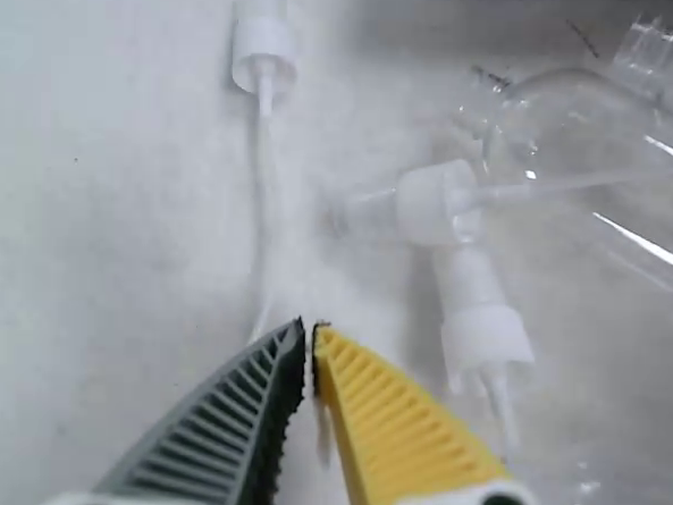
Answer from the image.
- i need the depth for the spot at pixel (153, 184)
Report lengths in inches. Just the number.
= 7.7
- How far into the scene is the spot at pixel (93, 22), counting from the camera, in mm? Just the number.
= 230
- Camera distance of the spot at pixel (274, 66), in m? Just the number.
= 0.190
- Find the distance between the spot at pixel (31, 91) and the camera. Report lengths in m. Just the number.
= 0.225
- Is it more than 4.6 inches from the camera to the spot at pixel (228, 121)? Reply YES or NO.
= YES.
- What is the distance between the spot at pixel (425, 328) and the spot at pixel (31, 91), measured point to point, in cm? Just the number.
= 19.8
